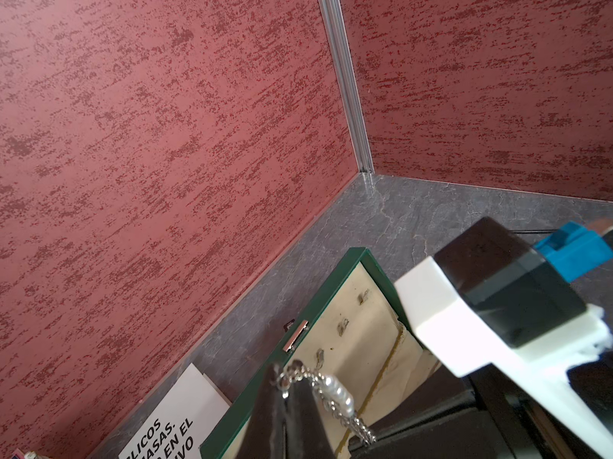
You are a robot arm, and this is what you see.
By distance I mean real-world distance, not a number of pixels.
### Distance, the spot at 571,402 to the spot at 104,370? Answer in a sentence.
The distance from the spot at 571,402 to the spot at 104,370 is 24.0 in.

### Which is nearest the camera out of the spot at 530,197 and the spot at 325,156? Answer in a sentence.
From the camera's viewpoint, the closer of the spot at 530,197 and the spot at 325,156 is the spot at 530,197.

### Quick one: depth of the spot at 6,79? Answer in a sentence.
The spot at 6,79 lies at roughly 11.3 in from the camera.

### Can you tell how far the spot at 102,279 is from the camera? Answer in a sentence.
Along the camera's viewing axis, the spot at 102,279 is 16.2 in out.

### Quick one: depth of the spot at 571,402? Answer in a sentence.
The image puts the spot at 571,402 at a depth of 3.8 in.

